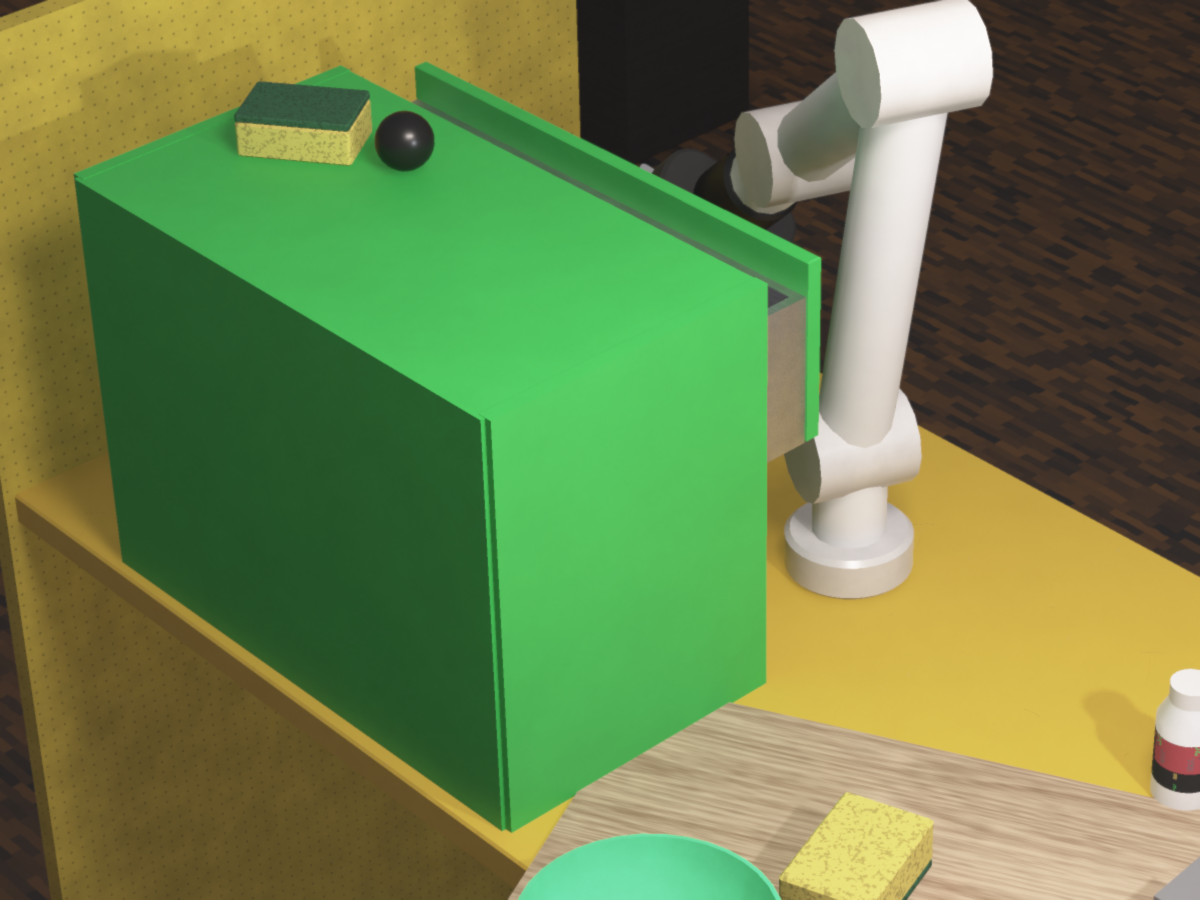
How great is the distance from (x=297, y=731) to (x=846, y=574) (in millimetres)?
691

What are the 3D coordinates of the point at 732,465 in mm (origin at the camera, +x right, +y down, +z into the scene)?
(90, 11, 2281)

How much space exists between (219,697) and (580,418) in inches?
32.95

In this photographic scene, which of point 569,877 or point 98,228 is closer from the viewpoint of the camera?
point 569,877

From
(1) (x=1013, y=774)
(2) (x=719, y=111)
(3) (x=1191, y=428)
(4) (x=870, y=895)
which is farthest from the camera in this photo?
(2) (x=719, y=111)

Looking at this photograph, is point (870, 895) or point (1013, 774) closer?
point (870, 895)

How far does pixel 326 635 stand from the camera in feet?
7.74

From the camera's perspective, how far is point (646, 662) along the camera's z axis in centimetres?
230.4

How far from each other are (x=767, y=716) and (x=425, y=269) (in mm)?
408

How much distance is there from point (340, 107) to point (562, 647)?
0.44 metres

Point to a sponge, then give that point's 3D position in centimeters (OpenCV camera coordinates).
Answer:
(303, 123), at (-21.0, -23.2, 237.0)

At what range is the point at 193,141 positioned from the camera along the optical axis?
95.28 inches

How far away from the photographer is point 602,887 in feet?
7.17

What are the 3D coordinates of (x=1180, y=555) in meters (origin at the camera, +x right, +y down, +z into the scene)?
(0.685, 0.125, 3.944)

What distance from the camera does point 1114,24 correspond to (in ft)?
16.84

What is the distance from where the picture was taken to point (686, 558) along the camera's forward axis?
7.505 ft

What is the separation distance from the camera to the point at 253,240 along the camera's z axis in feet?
7.53

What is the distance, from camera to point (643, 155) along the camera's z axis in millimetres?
4789
